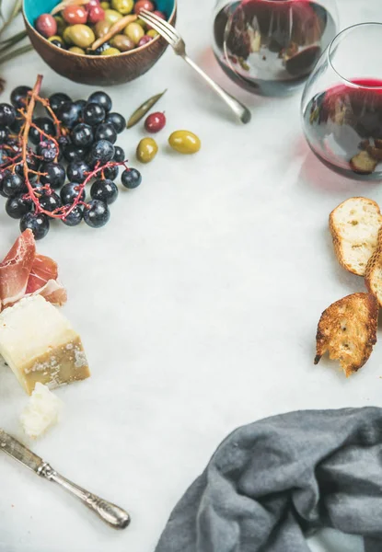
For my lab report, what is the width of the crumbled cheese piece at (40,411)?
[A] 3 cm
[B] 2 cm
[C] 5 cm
A

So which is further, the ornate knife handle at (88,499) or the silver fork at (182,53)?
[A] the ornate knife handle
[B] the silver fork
B

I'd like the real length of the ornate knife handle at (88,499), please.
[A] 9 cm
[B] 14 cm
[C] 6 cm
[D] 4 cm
A

